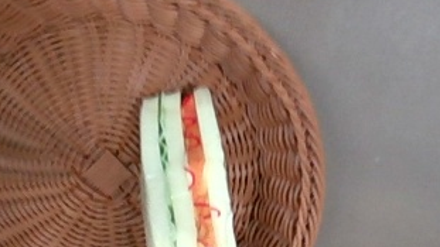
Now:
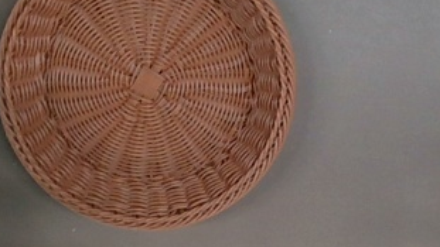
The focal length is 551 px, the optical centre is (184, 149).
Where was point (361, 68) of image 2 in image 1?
[403, 217]
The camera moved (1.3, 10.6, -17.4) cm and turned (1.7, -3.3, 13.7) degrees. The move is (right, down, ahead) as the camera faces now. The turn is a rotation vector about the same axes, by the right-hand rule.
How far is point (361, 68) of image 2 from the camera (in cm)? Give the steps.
Match in image 1: (403, 217)
Lens distortion: small
Without the rotation = (403, 217) rotated by (-1.7, 3.3, -13.7) degrees = (453, 176)
Shift in y = 176 − 68 = 108 px
Pixels from centre = 176 − 149 = 27 px
Depth = (focal length × move down − pixels from centre × move ahead) ÷ shift = (551 × 10.6 − 27 × (-17.4)) ÷ 108 = (5840.6 − (-469.8)) ÷ 108 = 6310.4 ÷ 108 = 58.4 cm
